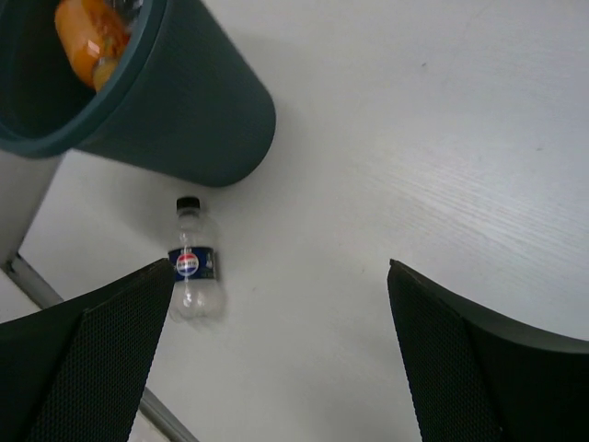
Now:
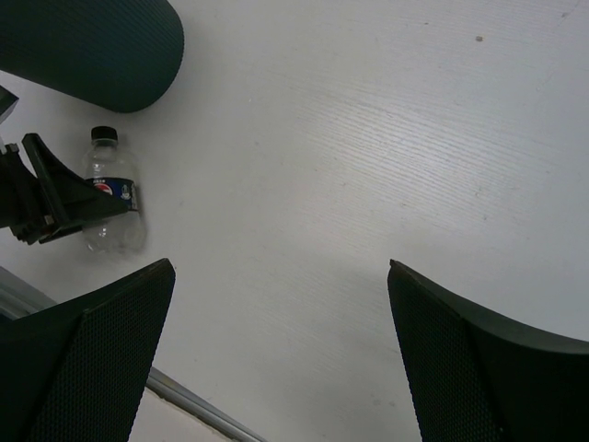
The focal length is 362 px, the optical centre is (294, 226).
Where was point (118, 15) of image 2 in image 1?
[223, 118]
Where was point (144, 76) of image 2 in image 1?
[234, 164]
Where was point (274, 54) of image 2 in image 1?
[367, 155]
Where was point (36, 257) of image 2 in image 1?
hidden
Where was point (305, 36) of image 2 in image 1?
[402, 142]
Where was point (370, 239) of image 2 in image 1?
hidden
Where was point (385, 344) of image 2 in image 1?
out of view
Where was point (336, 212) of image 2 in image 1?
hidden
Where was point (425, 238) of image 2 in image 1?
hidden
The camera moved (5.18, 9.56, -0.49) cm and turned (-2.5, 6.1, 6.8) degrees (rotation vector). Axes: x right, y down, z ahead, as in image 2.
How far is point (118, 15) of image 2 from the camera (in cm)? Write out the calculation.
Same point in image 1: (223, 118)
Lens distortion: small
Corrected for the turn = (223, 118) rotated by (2.5, -6.1, -6.8) degrees = (167, 109)
Shift in y = 109 - 15 = 94 px
Pixels from centre = 109 - 226 = -117 px
Depth = (focal length * move down - pixels from centre * move ahead) / shift = (362 * 9.56 - (-117) * (-0.49)) / 94 = (3460.72 - 57.33) / 94 = 3403.39 / 94 = 36.2 cm
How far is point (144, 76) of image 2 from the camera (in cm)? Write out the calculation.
Same point in image 1: (234, 164)
Lens distortion: small
Corrected for the turn = (234, 164) rotated by (2.5, -6.1, -6.8) degrees = (185, 156)
Shift in y = 156 - 76 = 80 px
Pixels from centre = 156 - 226 = -70 px
Depth = (focal length * move down - pixels from centre * move ahead) / shift = (362 * 9.56 - (-70) * (-0.49)) / 80 = (3460.72 - 34.3) / 80 = 3426.42 / 80 = 42.8 cm
